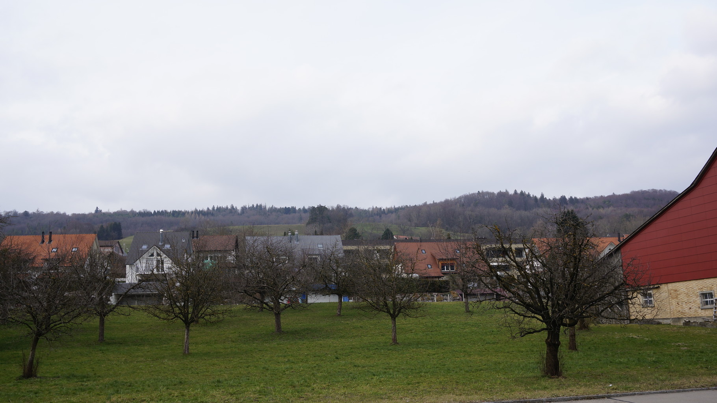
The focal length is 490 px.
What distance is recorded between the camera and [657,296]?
32969 mm

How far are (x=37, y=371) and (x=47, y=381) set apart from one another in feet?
7.86

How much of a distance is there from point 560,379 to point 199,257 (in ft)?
84.9

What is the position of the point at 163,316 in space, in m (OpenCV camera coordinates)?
(-16.60, 9.73, 41.72)

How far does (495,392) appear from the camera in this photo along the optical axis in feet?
46.3

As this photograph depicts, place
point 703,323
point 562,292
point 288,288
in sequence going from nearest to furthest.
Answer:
point 562,292 < point 703,323 < point 288,288

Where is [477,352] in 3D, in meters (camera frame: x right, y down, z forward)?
(5.76, 7.28, 23.72)

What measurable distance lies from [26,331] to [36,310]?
18.0m

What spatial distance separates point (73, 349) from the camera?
28484mm

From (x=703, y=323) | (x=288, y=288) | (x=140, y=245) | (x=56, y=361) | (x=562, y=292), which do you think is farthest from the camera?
(x=140, y=245)

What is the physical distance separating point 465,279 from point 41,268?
90.0ft

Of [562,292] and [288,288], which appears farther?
[288,288]

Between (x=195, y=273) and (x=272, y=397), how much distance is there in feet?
52.9

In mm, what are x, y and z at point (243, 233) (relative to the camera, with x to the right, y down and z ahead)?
(-18213, 5030, 77812)

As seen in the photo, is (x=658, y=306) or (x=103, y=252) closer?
(x=658, y=306)

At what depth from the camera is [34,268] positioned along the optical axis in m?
29.1

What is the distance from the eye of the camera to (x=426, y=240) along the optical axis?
78.0 meters

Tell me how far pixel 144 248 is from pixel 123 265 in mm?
21904

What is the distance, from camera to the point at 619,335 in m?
27.5

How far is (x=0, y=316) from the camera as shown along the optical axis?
23078mm

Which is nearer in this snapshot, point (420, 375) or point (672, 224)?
point (420, 375)

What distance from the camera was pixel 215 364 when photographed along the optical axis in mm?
23031

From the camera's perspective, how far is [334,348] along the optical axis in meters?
27.2
